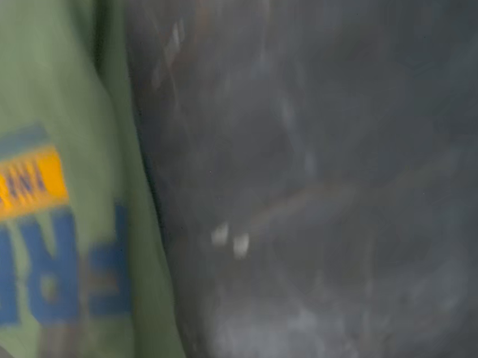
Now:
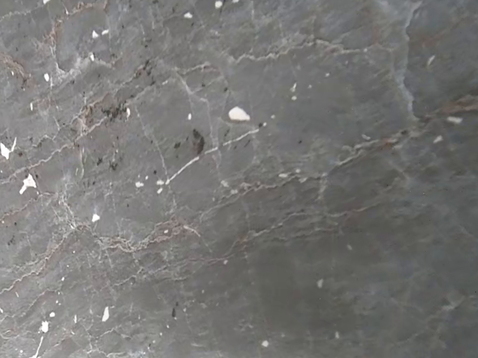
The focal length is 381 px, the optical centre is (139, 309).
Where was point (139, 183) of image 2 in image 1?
out of view
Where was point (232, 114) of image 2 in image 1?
out of view
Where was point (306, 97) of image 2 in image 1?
out of view
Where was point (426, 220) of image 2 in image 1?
out of view
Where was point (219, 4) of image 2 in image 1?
out of view
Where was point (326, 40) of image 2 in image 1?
out of view
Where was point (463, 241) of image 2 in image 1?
out of view
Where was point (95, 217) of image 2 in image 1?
out of view
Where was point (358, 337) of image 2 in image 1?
out of view
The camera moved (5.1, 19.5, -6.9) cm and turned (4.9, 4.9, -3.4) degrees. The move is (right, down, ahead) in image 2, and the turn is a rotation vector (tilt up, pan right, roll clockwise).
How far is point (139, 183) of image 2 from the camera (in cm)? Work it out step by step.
Same point in image 1: out of view, so can't triangulate
Estimated depth ≈ 17.9 cm
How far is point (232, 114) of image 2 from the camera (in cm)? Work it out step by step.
Same point in image 1: out of view, so can't triangulate
Estimated depth ≈ 16.2 cm
